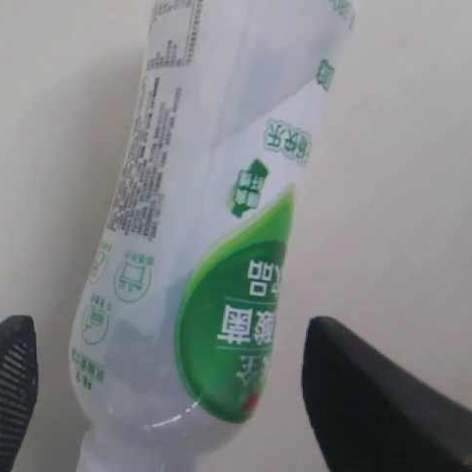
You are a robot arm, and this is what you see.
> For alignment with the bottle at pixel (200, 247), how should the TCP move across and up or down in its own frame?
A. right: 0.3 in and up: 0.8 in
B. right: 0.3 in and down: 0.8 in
A
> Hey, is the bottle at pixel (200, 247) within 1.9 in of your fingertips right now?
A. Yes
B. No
A
